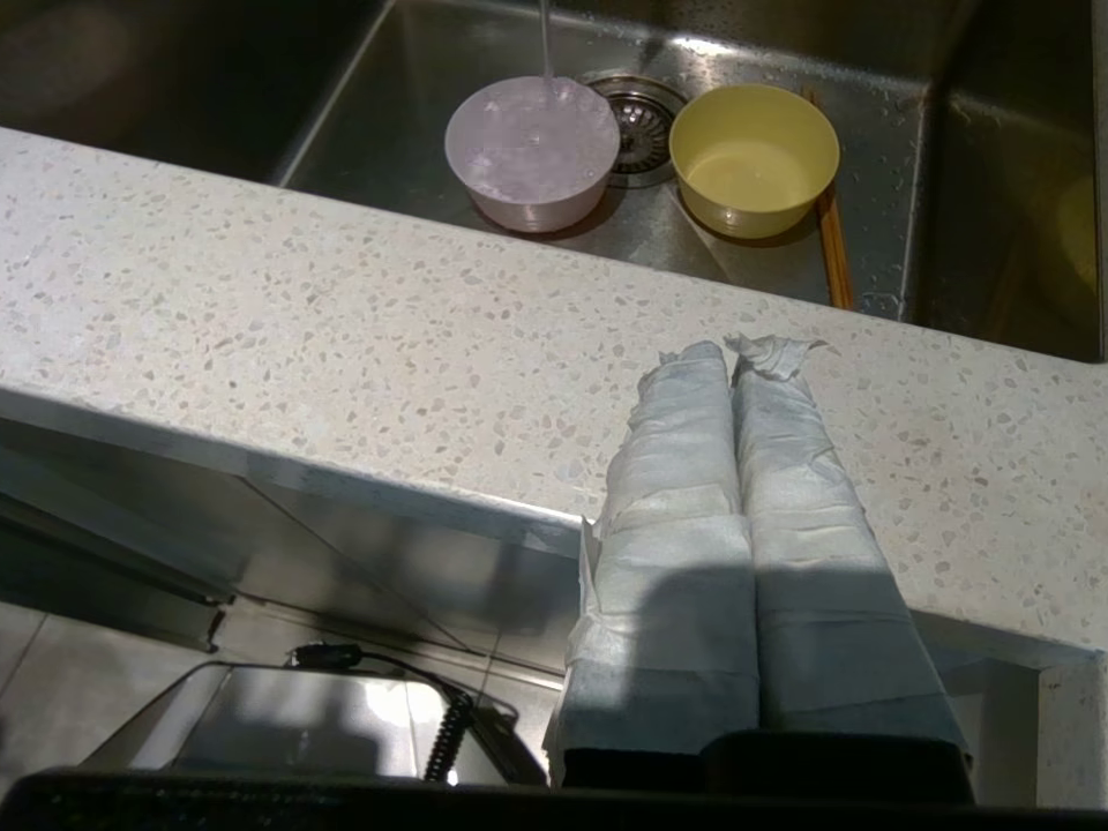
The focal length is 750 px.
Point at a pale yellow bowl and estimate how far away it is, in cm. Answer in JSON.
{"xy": [755, 142], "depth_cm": 56.7}
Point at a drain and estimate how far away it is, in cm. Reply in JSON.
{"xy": [646, 105], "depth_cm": 59.7}
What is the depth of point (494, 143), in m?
0.53
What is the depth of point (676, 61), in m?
0.62
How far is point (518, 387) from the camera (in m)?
0.23
